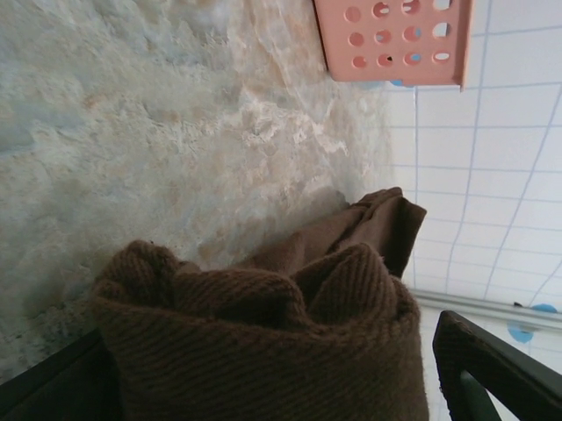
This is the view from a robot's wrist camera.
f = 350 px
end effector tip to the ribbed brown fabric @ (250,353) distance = 38 mm.
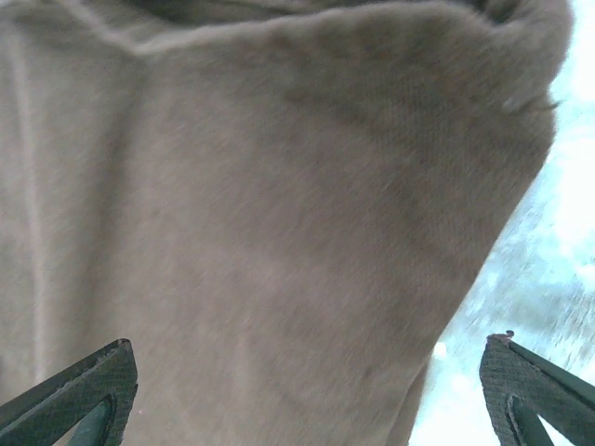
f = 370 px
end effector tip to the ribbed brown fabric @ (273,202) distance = 49 mm.
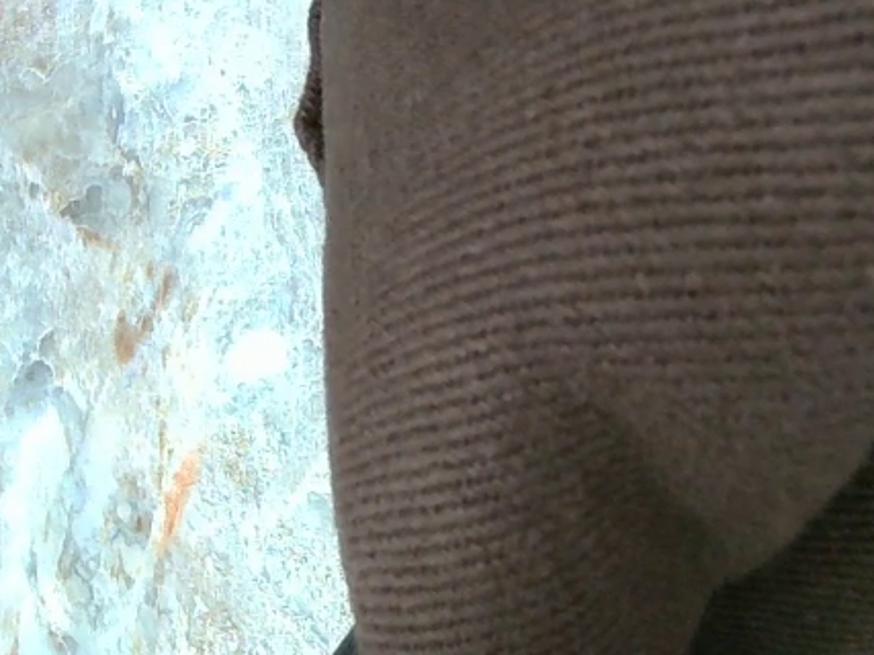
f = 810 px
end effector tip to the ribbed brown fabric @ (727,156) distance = 64 mm.
